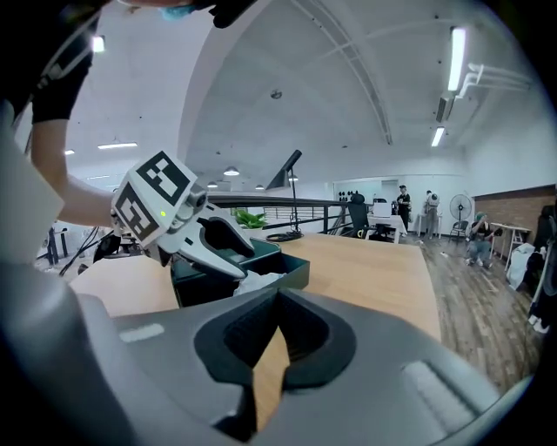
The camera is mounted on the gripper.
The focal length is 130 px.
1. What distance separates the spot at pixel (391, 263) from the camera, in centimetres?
About 35.2 centimetres.
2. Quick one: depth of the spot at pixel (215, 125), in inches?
About 120.6 inches.
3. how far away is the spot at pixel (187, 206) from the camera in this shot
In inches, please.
About 5.9 inches.
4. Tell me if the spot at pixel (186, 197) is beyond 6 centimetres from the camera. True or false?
True.
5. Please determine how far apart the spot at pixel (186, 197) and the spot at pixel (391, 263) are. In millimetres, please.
About 562 millimetres.
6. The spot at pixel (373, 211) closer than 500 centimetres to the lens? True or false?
True.
